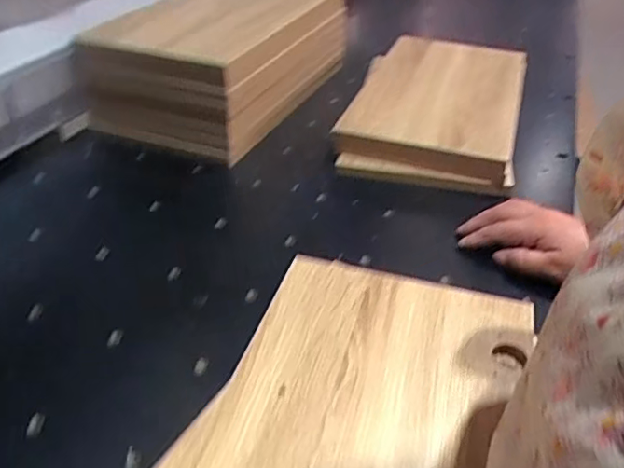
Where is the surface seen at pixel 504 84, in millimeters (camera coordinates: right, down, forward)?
(266, -207, 770)

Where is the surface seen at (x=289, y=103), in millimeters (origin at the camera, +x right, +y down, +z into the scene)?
(-29, -172, 750)

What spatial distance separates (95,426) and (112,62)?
0.381 m

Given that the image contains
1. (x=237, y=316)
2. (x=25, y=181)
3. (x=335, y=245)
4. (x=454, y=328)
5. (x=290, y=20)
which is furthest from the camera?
(x=290, y=20)

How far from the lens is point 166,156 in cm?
64.6

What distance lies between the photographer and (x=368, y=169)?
62.6cm

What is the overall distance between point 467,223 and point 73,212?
393 millimetres

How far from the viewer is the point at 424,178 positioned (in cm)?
60.8

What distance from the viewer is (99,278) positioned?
50.2 cm

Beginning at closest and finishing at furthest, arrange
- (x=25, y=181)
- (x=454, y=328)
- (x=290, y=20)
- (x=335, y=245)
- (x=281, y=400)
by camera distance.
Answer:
1. (x=281, y=400)
2. (x=454, y=328)
3. (x=335, y=245)
4. (x=25, y=181)
5. (x=290, y=20)

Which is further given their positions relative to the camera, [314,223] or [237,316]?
[314,223]

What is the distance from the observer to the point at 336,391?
374 mm

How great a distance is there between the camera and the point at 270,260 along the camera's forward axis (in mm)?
524

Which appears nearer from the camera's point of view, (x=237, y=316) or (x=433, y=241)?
(x=237, y=316)

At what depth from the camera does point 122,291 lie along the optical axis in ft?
1.591

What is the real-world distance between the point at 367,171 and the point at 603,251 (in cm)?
39.7

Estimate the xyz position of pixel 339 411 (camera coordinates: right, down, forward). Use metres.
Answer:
(0.017, 0.114, 0.361)

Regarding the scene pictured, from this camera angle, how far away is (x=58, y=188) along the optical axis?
1.999 ft

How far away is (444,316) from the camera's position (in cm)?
43.2

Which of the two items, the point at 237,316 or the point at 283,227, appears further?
the point at 283,227

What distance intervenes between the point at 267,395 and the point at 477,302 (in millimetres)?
185

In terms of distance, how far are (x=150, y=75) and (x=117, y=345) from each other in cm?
30.7

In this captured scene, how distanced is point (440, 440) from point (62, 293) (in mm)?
331
